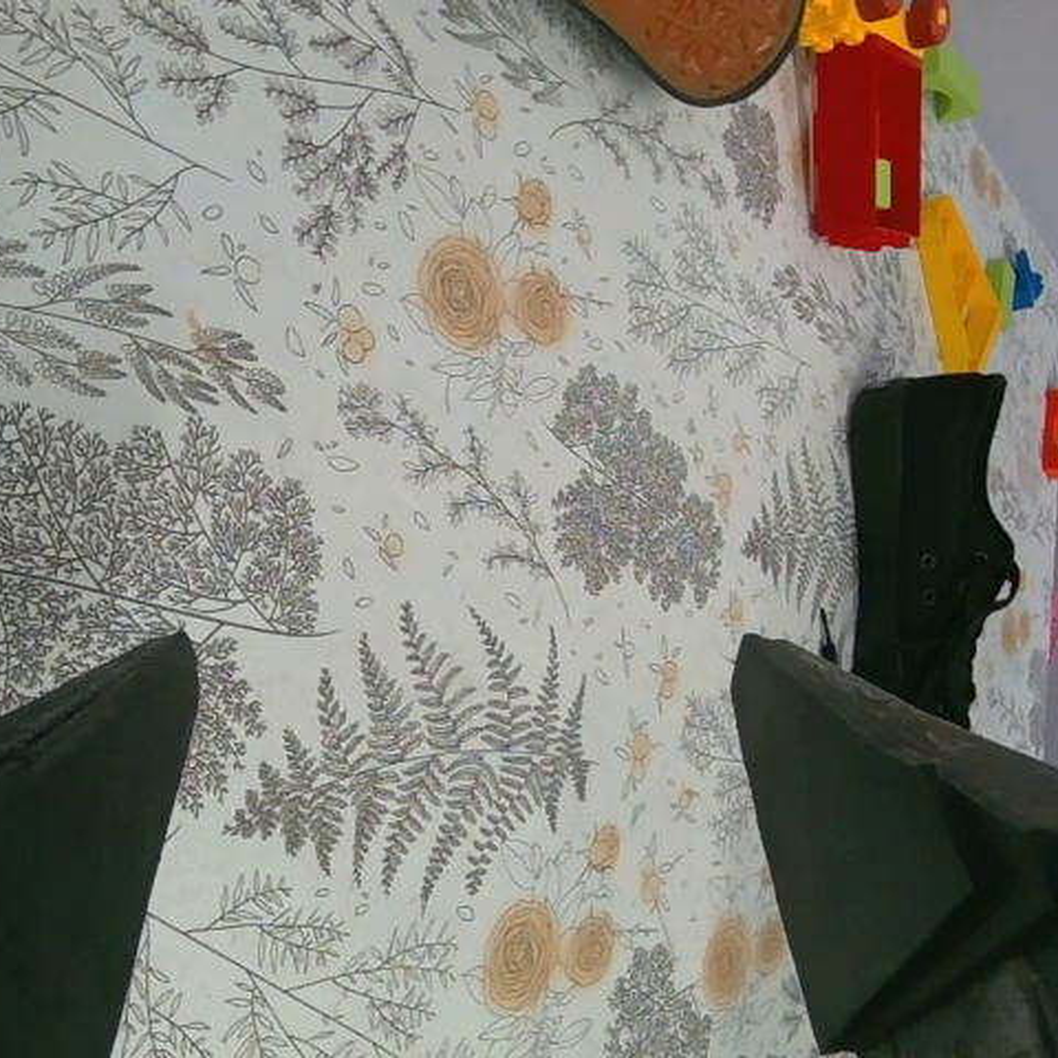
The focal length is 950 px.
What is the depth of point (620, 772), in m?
0.387
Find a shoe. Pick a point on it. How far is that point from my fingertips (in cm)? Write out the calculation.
Where the fingertips would meet: pixel (466, 659), depth: about 14.9 cm
Shoe: pixel (940, 574), depth: about 51.9 cm
Ahead = object depth - fingertip depth = 51.9 - 14.9 = 37.0 cm
Right of the fingertips: about 25.5 cm
Down from the fingertips: about 0.1 cm
Straight-line distance = sqrt(ahead^2 + right^2 + down^2) = sqrt(37.0^2 + 25.5^2 + 0.1^2) = 44.9 cm
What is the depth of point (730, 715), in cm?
44.7
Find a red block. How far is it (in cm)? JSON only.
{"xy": [869, 76], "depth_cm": 49.1}
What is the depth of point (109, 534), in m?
0.240
